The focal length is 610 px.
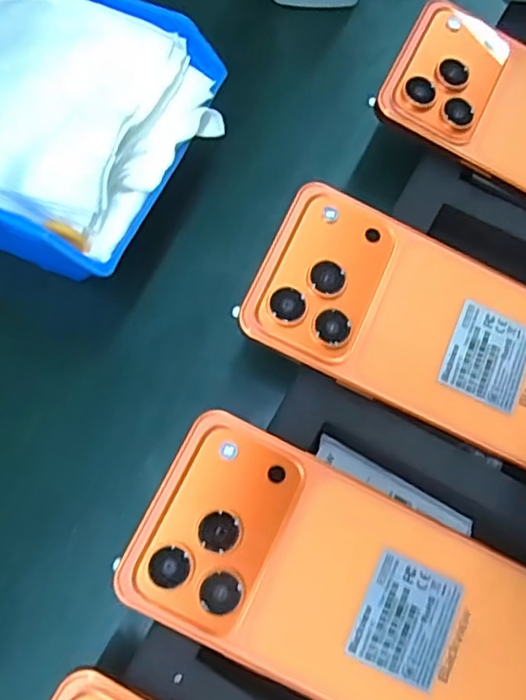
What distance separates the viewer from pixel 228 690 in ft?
0.74

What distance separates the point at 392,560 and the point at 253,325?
4.16 inches

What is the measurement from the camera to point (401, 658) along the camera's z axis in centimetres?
22.8

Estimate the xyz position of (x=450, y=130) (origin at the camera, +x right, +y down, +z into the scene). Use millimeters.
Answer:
(87, -102, 277)

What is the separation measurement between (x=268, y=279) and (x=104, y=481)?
0.386ft

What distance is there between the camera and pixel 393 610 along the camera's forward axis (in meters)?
0.23

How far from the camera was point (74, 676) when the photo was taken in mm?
215

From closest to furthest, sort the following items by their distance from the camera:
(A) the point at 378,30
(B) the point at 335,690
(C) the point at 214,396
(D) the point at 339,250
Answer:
(B) the point at 335,690
(D) the point at 339,250
(C) the point at 214,396
(A) the point at 378,30

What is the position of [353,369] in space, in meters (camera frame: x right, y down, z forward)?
(0.037, 0.008, 0.247)

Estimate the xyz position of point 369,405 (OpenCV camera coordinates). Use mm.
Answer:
(44, 23, 251)

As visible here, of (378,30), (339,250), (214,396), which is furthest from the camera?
(378,30)

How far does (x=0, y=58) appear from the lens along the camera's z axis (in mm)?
263

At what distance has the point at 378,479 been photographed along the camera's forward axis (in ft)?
0.87

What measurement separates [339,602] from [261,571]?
0.104ft

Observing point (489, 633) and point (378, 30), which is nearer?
point (489, 633)

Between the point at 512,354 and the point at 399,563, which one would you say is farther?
the point at 512,354

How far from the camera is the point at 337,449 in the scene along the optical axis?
26.9 centimetres

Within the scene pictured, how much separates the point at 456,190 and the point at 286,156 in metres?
0.09

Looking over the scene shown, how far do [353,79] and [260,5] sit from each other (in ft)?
0.23

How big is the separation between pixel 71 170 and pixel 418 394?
0.561ft

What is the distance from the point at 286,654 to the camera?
223 mm

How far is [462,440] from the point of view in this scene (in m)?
0.25

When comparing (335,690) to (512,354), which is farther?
(512,354)
